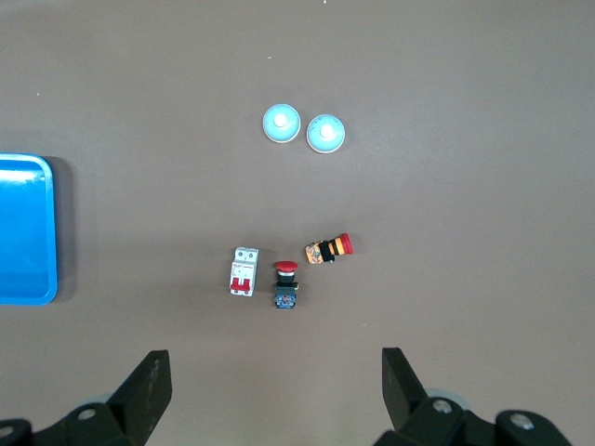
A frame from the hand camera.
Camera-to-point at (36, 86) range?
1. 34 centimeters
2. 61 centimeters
2
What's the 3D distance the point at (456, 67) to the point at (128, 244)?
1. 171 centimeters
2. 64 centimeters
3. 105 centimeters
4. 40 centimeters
2
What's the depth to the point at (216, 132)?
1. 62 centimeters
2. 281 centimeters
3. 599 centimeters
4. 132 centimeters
1
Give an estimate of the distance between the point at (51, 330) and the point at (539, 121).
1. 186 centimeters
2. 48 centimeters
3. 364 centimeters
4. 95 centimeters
4
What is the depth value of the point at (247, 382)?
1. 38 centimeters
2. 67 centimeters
2
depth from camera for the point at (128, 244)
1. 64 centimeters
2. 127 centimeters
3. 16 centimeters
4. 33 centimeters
1
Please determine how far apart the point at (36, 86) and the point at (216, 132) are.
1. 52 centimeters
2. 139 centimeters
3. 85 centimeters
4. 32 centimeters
4
